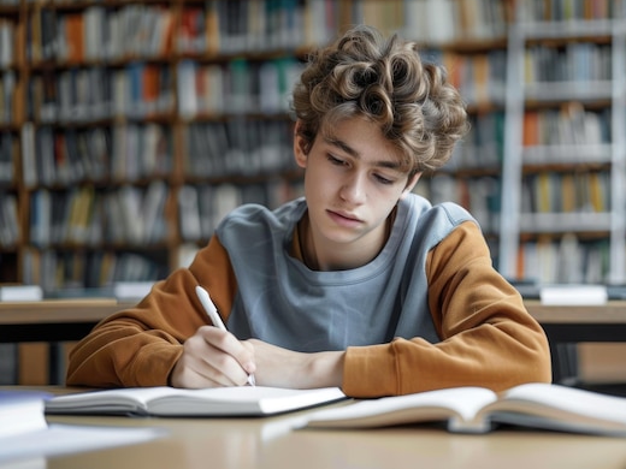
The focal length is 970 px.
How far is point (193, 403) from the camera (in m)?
1.066
